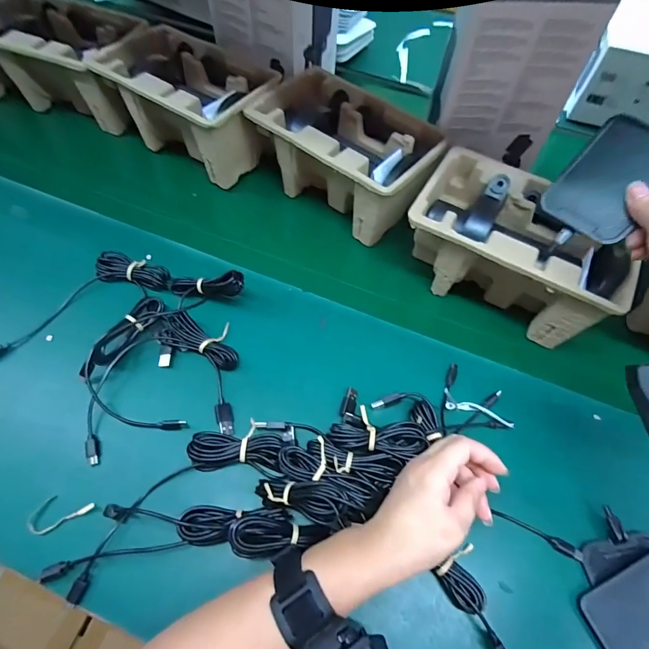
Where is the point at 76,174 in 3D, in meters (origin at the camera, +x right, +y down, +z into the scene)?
(-0.422, -0.256, 0.649)

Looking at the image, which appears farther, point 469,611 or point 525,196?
point 525,196

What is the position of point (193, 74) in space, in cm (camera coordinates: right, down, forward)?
(-18.1, -34.7, 52.6)

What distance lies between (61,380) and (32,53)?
1.511 feet

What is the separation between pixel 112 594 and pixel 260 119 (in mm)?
504

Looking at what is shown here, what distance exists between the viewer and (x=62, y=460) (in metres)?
0.343

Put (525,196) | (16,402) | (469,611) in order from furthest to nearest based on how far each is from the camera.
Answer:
1. (525,196)
2. (16,402)
3. (469,611)

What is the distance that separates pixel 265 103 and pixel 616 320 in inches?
20.66

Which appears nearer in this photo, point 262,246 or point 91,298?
point 91,298

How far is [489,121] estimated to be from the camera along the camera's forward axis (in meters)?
0.481

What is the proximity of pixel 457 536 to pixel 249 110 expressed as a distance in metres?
0.499

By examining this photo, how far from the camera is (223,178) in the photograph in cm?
53.7

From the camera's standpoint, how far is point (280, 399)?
0.425 metres

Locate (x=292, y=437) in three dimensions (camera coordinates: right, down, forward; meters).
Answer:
(-0.030, 0.108, 0.359)

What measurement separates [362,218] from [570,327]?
0.869ft

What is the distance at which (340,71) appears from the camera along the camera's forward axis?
697 mm

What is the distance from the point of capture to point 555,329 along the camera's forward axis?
0.410 metres

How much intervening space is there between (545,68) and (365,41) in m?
0.432

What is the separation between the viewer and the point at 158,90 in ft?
1.552

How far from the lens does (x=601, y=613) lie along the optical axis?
302mm

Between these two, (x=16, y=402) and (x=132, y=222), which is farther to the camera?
(x=132, y=222)

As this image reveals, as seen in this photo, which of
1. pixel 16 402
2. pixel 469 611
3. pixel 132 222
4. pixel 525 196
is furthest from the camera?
pixel 132 222

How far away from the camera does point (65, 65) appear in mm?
506
